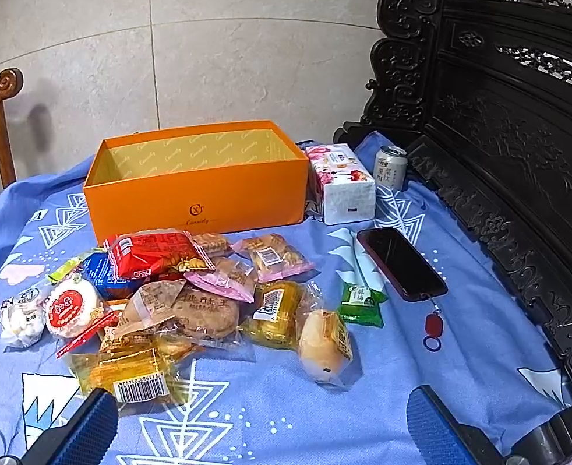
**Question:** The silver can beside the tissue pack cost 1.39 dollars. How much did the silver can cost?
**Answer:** 1.39 dollars

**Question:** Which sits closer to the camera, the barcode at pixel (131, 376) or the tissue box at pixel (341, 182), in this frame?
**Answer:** barcode

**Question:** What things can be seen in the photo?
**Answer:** An orange box, a pile of packaged snacks, a pack of tissues, a can and a phone are on a blue patterned cloth.

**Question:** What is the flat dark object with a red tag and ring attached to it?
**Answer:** A mobile phone

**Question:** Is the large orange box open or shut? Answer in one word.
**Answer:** Open

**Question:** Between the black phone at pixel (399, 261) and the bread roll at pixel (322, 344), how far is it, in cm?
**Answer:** 23.8

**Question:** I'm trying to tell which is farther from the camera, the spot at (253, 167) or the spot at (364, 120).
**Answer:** spot at (364, 120)

